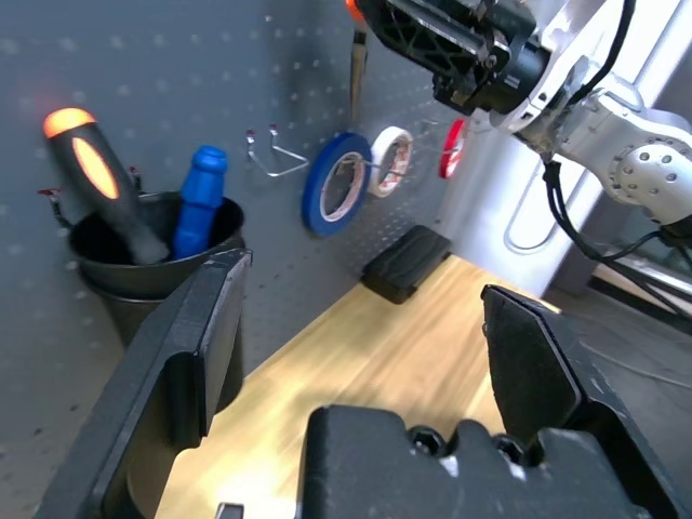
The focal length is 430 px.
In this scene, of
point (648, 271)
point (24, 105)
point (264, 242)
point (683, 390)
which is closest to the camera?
point (24, 105)

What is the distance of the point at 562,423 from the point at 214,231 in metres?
0.216

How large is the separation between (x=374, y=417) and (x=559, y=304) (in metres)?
1.905

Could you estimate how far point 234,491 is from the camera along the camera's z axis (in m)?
0.414

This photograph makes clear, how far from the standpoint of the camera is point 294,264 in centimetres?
48.8

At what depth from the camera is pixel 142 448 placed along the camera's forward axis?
0.066 meters

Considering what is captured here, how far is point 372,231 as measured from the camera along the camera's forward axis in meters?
0.637

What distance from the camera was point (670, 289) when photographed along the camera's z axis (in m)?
1.718

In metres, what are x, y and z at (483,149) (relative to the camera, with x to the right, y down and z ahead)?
(0.325, -0.260, 0.994)

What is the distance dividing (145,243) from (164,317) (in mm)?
160

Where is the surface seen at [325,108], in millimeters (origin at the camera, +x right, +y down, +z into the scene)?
(-17, -143, 400)

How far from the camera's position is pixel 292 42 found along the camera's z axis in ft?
1.067

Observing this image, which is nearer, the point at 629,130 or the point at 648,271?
the point at 629,130

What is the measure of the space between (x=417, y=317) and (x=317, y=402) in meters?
0.220

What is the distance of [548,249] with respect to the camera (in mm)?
1053

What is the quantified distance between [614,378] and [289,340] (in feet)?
4.562

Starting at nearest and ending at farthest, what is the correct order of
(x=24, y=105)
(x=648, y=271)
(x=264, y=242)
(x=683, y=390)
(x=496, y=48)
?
1. (x=24, y=105)
2. (x=496, y=48)
3. (x=264, y=242)
4. (x=683, y=390)
5. (x=648, y=271)

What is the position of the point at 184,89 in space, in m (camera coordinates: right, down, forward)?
(-0.100, -0.108, 0.268)

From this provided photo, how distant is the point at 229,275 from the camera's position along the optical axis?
10.2cm

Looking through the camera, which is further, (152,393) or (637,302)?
(637,302)

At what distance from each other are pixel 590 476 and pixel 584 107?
0.926ft

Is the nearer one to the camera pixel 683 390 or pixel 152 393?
pixel 152 393

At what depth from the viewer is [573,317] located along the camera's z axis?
66.74 inches
